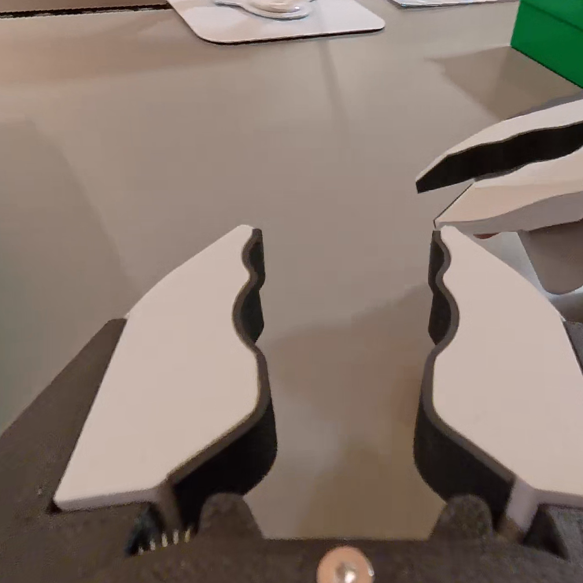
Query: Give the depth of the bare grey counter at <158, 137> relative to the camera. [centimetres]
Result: The depth is 34.7 cm.
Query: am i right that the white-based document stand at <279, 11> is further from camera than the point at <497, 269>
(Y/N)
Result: Y
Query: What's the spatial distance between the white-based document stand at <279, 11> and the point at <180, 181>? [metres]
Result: 0.320 m or so.
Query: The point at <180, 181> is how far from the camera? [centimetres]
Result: The camera is 31.4 cm from the point at <180, 181>.
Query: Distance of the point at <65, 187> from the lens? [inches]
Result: I'd say 12.0 in.
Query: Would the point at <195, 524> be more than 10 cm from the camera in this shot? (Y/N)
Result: N
